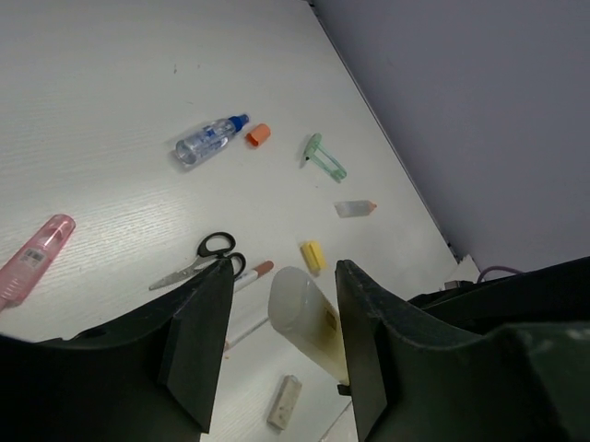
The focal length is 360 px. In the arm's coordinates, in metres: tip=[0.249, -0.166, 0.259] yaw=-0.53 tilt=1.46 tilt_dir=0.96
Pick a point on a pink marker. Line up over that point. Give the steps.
Pink marker: at (21, 273)
Going straight down, the gripper lands at: (124, 360)
Offset right in the picture ≈ -0.096 m
Offset up in the picture ≈ 0.054 m
Picture right, in the arm's axes = (cos(yaw), sin(yaw)) = (cos(-0.53), sin(-0.53)) = (0.863, -0.506)
Picture up, in the arm's axes = (-sin(yaw), cos(yaw)) = (0.506, 0.863)
Move = offset right × picture right + offset up × picture up = -0.096 × (0.863, -0.506) + 0.054 × (0.506, 0.863) = (-0.056, 0.095) m
Goal = tip + move = (0.249, -0.166) + (-0.056, 0.095) = (0.193, -0.071) m
Length of the move = √((-0.056)² + 0.095²) = 0.110 m
Lined up already (within 0.02 m)? 0.110 ≥ 0.02, so no
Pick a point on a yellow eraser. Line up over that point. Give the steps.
Yellow eraser: at (312, 252)
Going straight down, the gripper lands at: (124, 360)
Offset right in the picture ≈ 0.209 m
Offset up in the picture ≈ 0.167 m
Picture right, in the arm's axes = (cos(yaw), sin(yaw)) = (cos(-0.53), sin(-0.53)) = (0.863, -0.506)
Picture up, in the arm's axes = (-sin(yaw), cos(yaw)) = (0.506, 0.863)
Move = offset right × picture right + offset up × picture up = 0.209 × (0.863, -0.506) + 0.167 × (0.506, 0.863) = (0.265, 0.038) m
Goal = tip + move = (0.249, -0.166) + (0.265, 0.038) = (0.514, -0.128) m
Length of the move = √(0.265² + 0.038²) = 0.268 m
Lined up already (within 0.02 m)? 0.268 ≥ 0.02, so no
